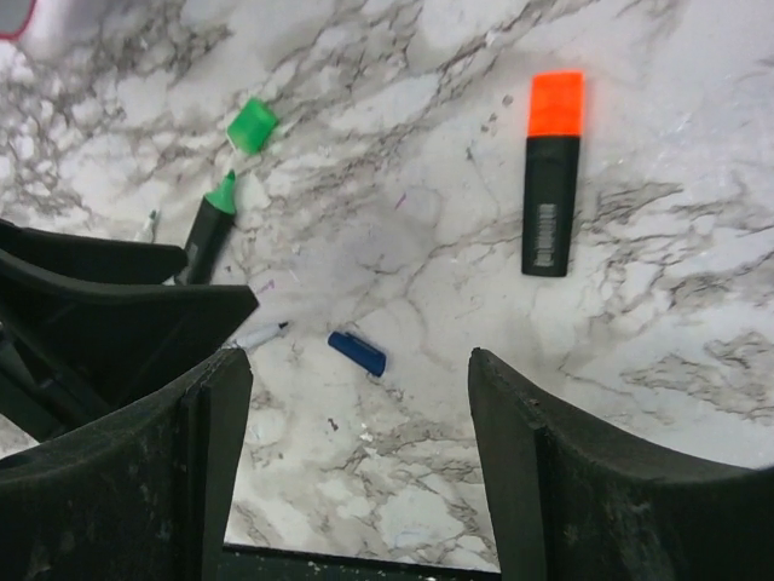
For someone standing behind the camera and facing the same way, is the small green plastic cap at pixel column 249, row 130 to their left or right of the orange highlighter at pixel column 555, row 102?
left
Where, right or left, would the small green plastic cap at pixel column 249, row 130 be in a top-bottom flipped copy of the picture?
left
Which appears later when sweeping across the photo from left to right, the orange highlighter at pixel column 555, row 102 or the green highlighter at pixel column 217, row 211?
the orange highlighter
